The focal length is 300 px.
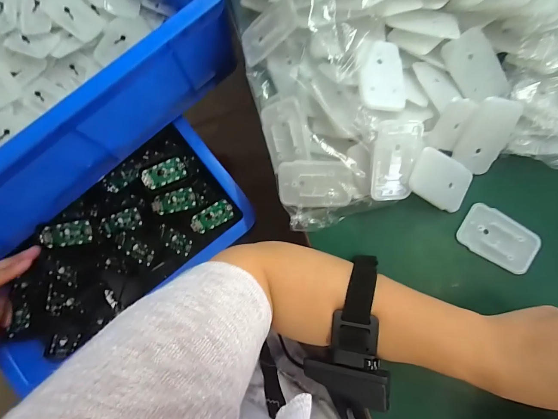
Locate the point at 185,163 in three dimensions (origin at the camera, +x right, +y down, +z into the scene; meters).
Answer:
(-0.145, -0.071, 0.467)

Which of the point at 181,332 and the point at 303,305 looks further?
the point at 303,305

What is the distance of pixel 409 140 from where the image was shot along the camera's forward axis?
262 millimetres

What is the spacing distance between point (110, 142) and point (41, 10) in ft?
0.609

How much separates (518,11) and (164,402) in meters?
0.377

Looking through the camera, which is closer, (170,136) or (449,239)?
(449,239)

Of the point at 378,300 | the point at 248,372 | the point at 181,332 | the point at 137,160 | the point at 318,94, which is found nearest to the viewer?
the point at 181,332

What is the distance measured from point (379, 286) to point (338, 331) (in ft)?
0.160

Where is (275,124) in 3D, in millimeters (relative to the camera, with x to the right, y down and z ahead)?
(-4, -83, 297)

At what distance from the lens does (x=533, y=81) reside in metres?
0.267

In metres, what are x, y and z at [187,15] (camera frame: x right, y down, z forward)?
(-0.096, -0.204, 0.319)

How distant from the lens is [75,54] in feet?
1.345

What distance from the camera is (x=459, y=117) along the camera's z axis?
0.871 feet

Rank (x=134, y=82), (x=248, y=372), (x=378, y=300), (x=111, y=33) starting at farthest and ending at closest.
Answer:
(x=111, y=33) → (x=134, y=82) → (x=378, y=300) → (x=248, y=372)

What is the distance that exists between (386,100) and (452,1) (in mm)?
130

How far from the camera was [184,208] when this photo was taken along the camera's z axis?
0.459 metres

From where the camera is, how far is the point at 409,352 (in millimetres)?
225

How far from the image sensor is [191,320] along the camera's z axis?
0.594ft

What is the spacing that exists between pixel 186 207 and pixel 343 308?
0.989ft

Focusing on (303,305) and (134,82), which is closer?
(303,305)

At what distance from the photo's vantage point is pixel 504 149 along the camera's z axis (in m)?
0.279

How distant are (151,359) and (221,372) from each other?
0.130ft

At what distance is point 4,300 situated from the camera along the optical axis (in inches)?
14.52
